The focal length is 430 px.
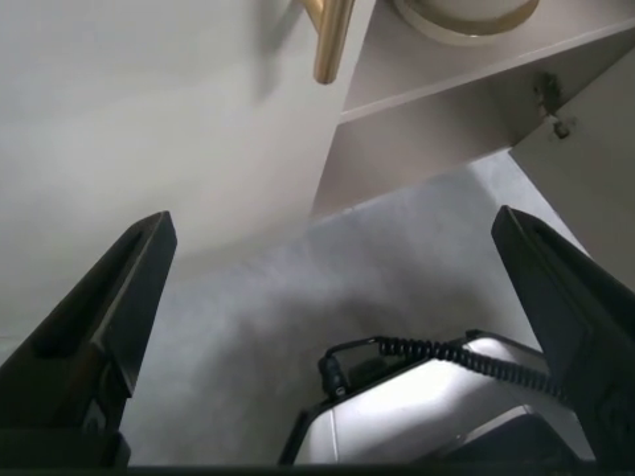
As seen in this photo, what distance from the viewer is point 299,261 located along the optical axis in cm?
75.7

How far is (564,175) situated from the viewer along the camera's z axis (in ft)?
2.220

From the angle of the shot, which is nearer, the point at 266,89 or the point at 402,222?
the point at 266,89

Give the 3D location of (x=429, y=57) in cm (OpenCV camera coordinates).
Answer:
(10.3, -16.6, 40.3)

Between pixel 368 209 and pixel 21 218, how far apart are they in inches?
24.15

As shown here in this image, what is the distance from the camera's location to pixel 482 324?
774 mm

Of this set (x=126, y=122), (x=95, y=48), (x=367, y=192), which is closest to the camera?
(x=95, y=48)

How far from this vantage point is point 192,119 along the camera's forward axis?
0.772ft

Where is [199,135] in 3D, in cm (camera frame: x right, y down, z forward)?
(-7.0, -6.1, 25.4)

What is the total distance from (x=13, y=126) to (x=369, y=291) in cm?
63.7

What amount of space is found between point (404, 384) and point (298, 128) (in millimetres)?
325

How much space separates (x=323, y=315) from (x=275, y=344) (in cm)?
9.4

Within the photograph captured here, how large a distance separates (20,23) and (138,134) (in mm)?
88

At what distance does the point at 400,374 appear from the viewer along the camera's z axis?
1.609 ft

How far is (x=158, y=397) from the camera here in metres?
0.667

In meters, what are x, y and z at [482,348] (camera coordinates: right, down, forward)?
(0.192, 0.129, 0.506)

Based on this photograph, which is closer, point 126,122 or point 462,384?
point 126,122

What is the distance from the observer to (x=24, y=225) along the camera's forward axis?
0.263m

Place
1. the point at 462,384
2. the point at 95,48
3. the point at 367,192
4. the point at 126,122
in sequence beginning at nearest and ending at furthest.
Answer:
the point at 95,48 < the point at 126,122 < the point at 462,384 < the point at 367,192

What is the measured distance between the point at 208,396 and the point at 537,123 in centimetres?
67.3

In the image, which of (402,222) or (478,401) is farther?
(402,222)

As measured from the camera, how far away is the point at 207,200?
0.355 m

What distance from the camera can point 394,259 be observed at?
784 millimetres
